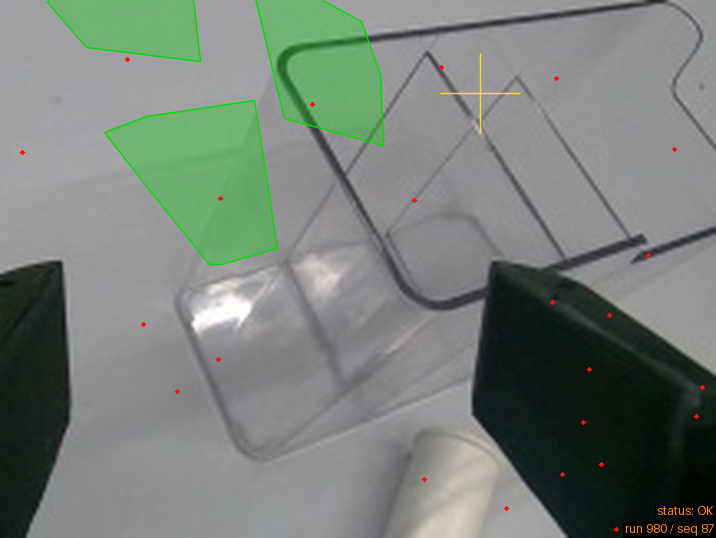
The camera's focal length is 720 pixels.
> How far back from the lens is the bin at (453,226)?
28.1 cm
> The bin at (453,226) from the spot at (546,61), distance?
8.5 cm
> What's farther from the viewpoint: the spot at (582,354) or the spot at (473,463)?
The spot at (473,463)
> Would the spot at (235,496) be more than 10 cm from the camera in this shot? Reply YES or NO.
YES
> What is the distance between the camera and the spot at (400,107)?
19.3 cm
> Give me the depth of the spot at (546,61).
20.8 cm
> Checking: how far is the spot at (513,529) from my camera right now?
23.0 cm
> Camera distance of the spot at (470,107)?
21.1 cm
